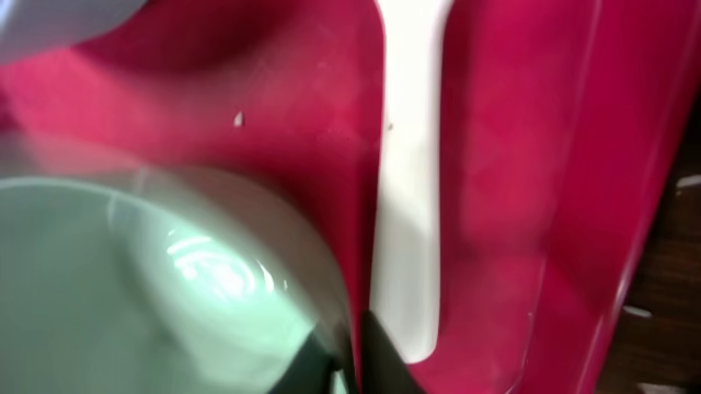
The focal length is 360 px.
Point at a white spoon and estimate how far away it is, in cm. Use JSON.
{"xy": [405, 293], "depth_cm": 10.5}
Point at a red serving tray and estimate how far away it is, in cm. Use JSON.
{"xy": [571, 72], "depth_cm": 8.0}
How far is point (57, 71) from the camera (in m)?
0.112
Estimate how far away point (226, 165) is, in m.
0.111
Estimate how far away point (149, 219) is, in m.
0.117
